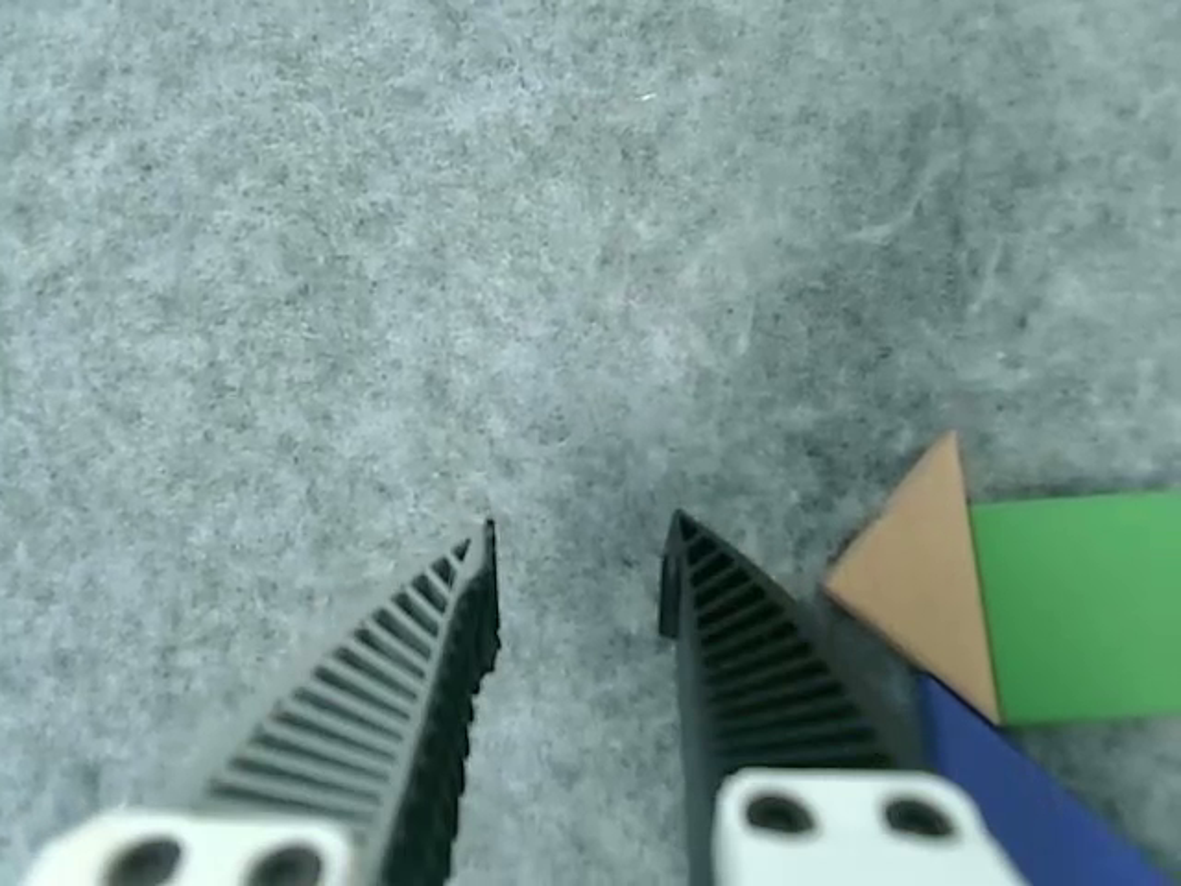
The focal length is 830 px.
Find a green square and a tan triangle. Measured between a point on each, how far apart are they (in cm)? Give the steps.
Green square: pixel (1080, 573), depth: about 13.5 cm
Tan triangle: pixel (908, 580), depth: about 13.8 cm
Offset across the image: about 2.7 cm
Depth offset = 13.8 - 13.5 = 0.3 cm
Distance = sqrt(offset across the image^2 + depth offset^2) = sqrt(2.7^2 + 0.3^2) = 2.7 cm
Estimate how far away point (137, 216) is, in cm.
17.8
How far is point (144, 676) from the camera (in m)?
0.160
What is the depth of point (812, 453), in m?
0.153
